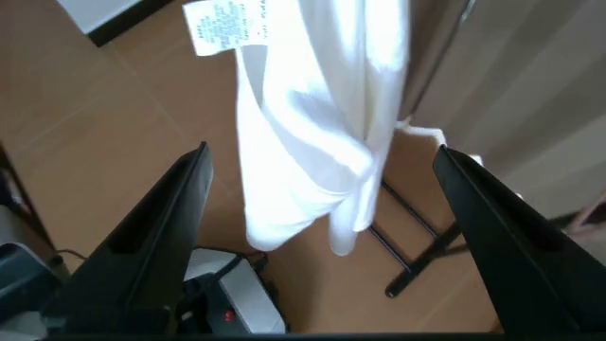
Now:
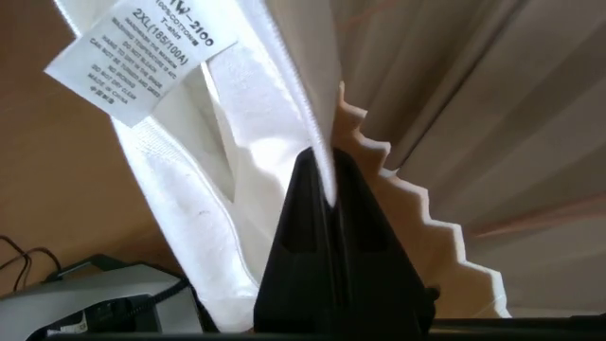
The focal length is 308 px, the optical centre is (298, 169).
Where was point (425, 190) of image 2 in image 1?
[438, 130]
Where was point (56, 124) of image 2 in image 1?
[82, 141]
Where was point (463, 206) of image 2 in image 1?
[478, 138]
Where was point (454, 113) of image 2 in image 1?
[456, 51]
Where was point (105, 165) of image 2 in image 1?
[137, 169]
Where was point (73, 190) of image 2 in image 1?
[115, 198]
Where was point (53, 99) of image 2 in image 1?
[72, 119]
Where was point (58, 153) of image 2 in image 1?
[91, 168]
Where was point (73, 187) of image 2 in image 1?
[114, 195]
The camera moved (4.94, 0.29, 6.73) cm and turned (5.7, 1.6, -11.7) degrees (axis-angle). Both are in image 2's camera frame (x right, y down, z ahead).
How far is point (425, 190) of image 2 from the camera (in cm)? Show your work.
In image 1: (438, 130)
Lens distortion: small
Corrected for the turn = (438, 130) rotated by (-5.7, -1.6, 11.7) degrees = (429, 189)
Shift in x = 429 - 425 = 4 px, too small to triangulate
Depth ~ 122.3 cm
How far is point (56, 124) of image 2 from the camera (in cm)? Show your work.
In image 1: (82, 141)
Lens distortion: small
Corrected for the turn = (82, 141) rotated by (-5.7, -1.6, 11.7) degrees = (79, 127)
Shift in x = 79 - 56 = 23 px
Pixels from centre = 79 - 298 = -219 px
Depth = (focal length * move right - pixels from centre * move ahead) / shift = (308 * 4.94 - (-219) * 6.73) / 23 = (1521.52 - (-1473.87)) / 23 = 2995.39 / 23 = 130.2 cm
